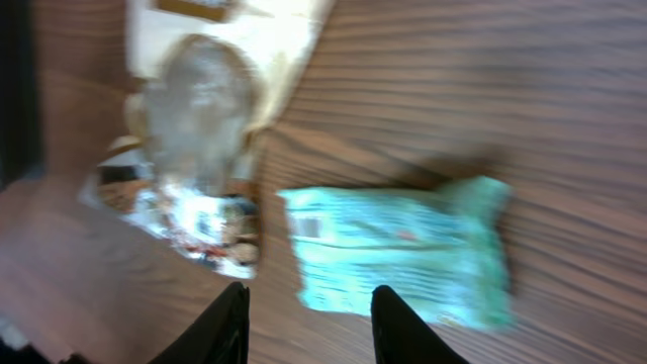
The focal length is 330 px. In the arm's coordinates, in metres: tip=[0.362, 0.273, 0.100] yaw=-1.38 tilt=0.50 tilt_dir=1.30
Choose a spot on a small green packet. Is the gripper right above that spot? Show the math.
Small green packet: at (407, 239)
Where the gripper would land: (392, 219)
Offset right in the image ≈ 0.008 m
Offset up in the image ≈ -0.010 m
Image right, in the arm's axes = (cos(yaw), sin(yaw)) = (cos(-1.38), sin(-1.38)) = (0.190, -0.982)
Image up, in the arm's axes = (-sin(yaw), cos(yaw)) = (0.982, 0.190)
Move = offset right × image right + offset up × image up = 0.008 × (0.190, -0.982) + (-0.010) × (0.982, 0.190) = (-0.008, -0.010) m
Target = tip + move = (0.362, 0.273) + (-0.008, -0.010) = (0.354, 0.263) m
Length of the move = √((-0.008)² + (-0.010)²) = 0.013 m
Lined up (within 0.02 m)? 0.013 < 0.02, so yes
